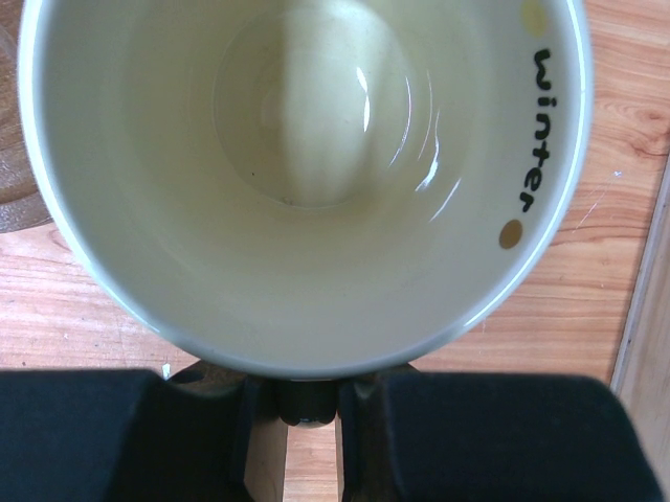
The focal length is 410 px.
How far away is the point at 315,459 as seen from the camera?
0.201 ft

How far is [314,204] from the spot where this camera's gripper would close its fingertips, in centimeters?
3.6

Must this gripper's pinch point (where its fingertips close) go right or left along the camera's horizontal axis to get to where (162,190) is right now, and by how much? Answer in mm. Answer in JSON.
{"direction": "left", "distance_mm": 34}

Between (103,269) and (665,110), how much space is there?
224 millimetres

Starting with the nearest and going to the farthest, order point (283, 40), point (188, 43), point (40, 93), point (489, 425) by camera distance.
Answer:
point (489, 425) < point (40, 93) < point (188, 43) < point (283, 40)

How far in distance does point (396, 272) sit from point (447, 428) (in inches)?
2.76

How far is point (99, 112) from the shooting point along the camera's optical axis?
0.080 meters

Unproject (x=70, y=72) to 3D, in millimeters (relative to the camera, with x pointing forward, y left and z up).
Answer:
(71, 46, 31)

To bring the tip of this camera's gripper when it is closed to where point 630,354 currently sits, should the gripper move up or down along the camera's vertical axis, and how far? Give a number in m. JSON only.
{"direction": "down", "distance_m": 0.031}

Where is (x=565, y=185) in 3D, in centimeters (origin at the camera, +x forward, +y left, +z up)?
(7.4, -4.3, 1.1)

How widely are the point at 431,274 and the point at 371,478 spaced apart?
67 mm

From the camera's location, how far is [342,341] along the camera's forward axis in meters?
0.082

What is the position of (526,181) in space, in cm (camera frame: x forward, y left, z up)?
(8.3, -4.0, 1.4)

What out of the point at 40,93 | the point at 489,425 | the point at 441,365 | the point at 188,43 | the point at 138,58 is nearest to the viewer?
the point at 489,425

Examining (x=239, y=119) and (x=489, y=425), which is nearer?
(x=489, y=425)

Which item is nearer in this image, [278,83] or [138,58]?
[138,58]

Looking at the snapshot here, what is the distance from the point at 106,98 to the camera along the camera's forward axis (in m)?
0.081

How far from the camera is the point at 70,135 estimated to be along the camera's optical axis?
2.83 inches

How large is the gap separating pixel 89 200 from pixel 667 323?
0.220 metres

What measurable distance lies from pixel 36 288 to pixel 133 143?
107 millimetres

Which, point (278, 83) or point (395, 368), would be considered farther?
point (278, 83)

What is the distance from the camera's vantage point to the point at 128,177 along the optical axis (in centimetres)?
8.7

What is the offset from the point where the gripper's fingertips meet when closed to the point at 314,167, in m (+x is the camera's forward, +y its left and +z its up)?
(0.002, 0.000, 0.049)

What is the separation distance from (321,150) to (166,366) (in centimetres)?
11.1

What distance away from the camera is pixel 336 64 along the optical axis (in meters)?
0.143

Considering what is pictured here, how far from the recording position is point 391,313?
3.44 inches

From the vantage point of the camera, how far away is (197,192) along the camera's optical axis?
0.113 metres
